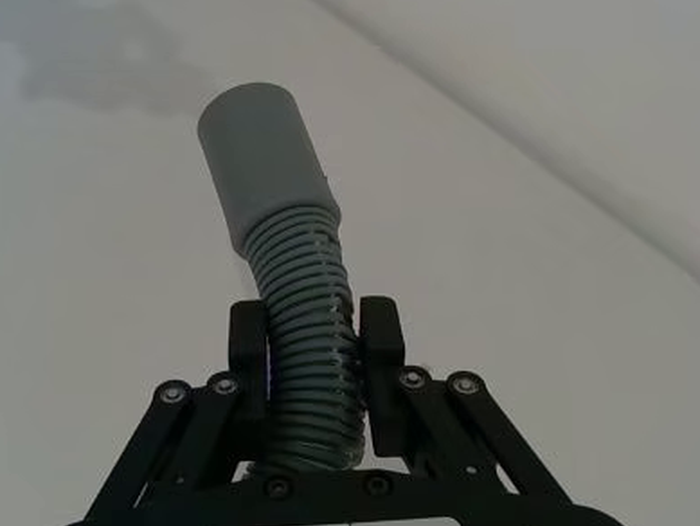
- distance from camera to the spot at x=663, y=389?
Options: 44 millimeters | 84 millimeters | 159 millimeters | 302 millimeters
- 302 millimeters
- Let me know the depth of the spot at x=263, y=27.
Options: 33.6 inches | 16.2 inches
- 16.2 inches
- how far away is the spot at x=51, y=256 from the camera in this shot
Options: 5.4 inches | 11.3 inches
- 11.3 inches
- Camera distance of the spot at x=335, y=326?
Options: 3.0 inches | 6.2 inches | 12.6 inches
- 6.2 inches
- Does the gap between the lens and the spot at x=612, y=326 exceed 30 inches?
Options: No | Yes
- No
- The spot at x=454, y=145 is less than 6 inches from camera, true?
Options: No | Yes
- No
